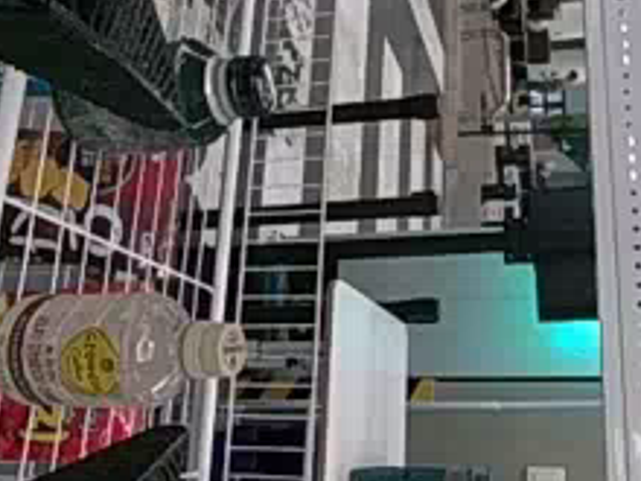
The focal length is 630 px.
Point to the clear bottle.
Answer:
(103, 351)

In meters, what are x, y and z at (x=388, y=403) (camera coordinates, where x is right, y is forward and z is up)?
(0.171, 1.541, -0.403)

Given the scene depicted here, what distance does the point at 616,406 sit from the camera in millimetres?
437

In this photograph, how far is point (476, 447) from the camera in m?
2.03

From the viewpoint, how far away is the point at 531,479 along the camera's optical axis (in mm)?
1911

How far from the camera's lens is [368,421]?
139.2cm

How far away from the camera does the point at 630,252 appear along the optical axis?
1.544 ft

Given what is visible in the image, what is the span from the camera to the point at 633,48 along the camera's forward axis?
21.13 inches

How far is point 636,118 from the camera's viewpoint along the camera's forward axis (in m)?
0.52

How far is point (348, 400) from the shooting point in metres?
1.28

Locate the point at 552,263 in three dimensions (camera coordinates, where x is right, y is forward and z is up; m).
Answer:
(0.545, 1.426, -0.054)
